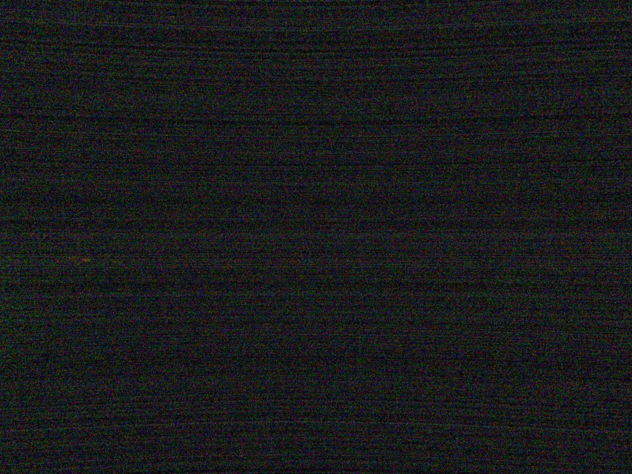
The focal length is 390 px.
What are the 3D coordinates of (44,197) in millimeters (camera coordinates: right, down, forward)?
(-21830, -3042, 30189)

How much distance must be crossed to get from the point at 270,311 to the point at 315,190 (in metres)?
11.4

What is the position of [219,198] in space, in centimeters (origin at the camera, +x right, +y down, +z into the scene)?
(-563, -213, 2219)

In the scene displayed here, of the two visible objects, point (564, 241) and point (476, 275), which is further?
point (564, 241)

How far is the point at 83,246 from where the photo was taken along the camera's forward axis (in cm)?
2429

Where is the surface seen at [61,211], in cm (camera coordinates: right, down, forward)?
(-2058, -196, 3042)

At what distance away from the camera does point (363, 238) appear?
1633 centimetres

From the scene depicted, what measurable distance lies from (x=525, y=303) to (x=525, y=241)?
13.6ft

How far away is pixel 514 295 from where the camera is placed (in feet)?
36.4

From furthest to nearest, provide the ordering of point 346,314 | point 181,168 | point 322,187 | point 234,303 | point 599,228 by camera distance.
1. point 181,168
2. point 322,187
3. point 599,228
4. point 234,303
5. point 346,314

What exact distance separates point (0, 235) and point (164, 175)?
61.2 ft

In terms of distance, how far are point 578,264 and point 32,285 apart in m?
19.1

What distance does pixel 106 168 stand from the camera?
2961cm

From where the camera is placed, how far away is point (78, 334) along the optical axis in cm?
634

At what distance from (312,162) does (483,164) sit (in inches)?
320

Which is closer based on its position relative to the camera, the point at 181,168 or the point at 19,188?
the point at 181,168

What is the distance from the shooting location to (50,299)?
10.5 metres

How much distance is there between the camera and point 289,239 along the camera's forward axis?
18.9 meters

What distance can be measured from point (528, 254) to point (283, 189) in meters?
11.7

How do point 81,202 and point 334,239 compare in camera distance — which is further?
point 81,202

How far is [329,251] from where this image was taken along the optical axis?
1725 centimetres

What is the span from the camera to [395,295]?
1170 cm

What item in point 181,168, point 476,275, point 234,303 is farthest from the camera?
point 181,168
